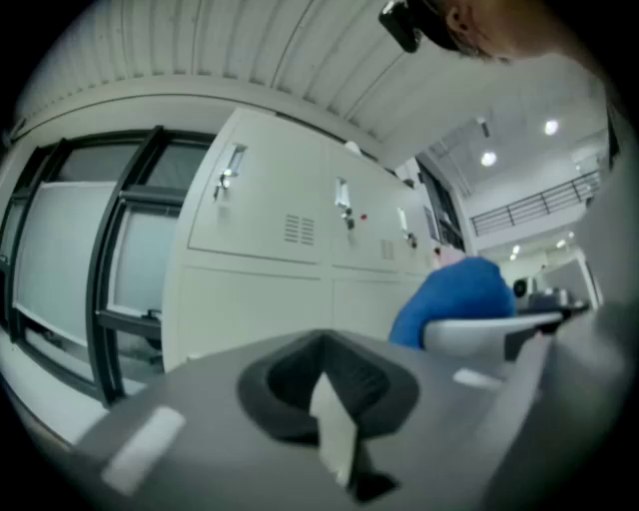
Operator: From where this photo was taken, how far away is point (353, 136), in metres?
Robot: roughly 1.199 metres
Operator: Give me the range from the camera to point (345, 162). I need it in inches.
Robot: roughly 18.1 inches
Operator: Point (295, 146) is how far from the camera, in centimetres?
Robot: roughly 37.2 centimetres
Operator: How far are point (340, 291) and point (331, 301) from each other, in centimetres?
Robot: roughly 3.3 centimetres
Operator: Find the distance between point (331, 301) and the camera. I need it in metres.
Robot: roughly 0.321 metres
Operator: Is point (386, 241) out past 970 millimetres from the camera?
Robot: no
